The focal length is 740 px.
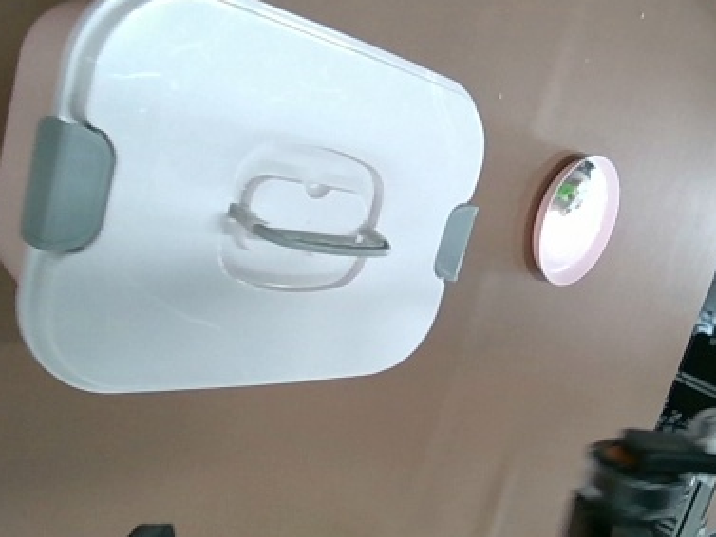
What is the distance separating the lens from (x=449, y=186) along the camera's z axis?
566 mm

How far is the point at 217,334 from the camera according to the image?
47.3 centimetres

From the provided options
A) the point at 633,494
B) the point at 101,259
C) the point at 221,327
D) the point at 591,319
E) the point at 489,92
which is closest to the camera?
the point at 633,494

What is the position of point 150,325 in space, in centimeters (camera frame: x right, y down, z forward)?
(-11.8, 3.3, 43.9)

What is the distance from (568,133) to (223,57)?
2.015 ft

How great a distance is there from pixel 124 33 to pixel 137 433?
38.1 cm

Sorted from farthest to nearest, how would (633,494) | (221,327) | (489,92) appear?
1. (489,92)
2. (221,327)
3. (633,494)

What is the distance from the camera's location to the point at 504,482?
3.668ft

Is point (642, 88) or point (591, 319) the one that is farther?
point (591, 319)

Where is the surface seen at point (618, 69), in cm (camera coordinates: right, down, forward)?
(34.5, -26.5, 94.9)

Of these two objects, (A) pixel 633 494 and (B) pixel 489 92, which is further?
(B) pixel 489 92

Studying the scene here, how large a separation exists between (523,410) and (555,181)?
36.5cm

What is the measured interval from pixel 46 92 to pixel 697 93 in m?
1.010

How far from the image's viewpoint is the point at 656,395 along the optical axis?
142.6 cm

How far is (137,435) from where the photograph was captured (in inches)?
25.53

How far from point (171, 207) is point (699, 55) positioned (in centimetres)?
95.4

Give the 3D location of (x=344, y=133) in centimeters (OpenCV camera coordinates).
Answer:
(-0.8, -8.8, 48.6)

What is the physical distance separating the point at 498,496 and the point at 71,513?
0.682 metres

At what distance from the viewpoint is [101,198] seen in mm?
393

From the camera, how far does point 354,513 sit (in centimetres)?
88.7

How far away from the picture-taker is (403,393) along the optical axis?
872mm

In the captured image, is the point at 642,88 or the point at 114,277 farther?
the point at 642,88

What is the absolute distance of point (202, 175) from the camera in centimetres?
42.9
